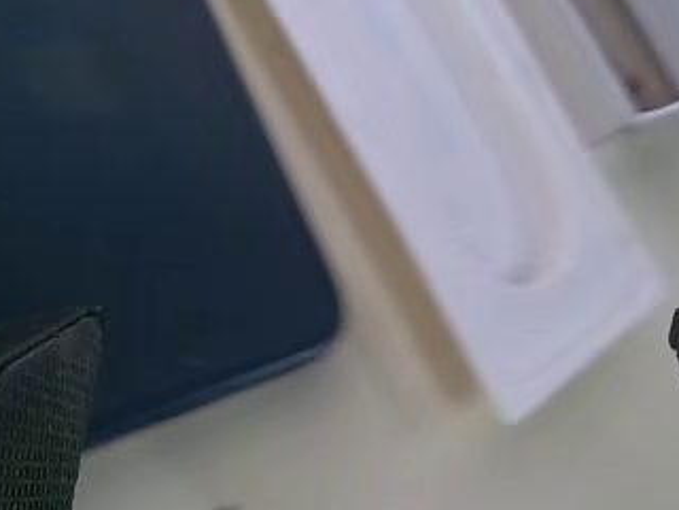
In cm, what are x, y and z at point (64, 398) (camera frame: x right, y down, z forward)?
(-2.9, 1.5, 8.9)

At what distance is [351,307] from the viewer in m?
0.18

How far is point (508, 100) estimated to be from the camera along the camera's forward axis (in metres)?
0.24

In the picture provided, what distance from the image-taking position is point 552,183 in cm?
23.5

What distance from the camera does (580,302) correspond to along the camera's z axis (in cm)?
21.6

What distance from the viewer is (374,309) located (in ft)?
0.60

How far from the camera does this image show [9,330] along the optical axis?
0.09 metres

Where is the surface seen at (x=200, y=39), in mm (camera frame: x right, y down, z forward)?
(-28, -43, 165)

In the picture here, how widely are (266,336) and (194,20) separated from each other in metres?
0.07

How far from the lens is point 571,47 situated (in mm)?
265

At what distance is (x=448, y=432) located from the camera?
0.18 m

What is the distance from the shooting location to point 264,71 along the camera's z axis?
192mm

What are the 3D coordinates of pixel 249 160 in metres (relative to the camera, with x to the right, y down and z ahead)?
(-0.017, -0.018, 0.159)
